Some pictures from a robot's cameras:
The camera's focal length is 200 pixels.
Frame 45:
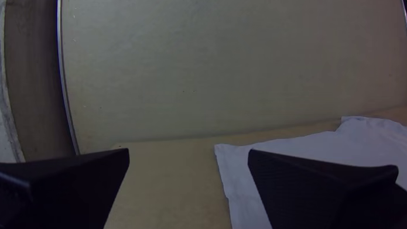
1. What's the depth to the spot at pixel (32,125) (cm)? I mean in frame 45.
43 centimeters
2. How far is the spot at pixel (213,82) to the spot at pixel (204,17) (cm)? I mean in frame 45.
19 centimeters
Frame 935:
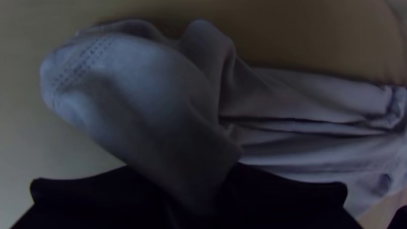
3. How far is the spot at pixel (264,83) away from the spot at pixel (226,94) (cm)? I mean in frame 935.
3 centimeters
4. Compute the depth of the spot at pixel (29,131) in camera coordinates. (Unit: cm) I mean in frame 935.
10 centimeters
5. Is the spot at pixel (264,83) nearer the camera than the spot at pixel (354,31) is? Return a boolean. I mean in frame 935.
true
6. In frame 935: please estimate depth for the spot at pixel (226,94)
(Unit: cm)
13 centimeters
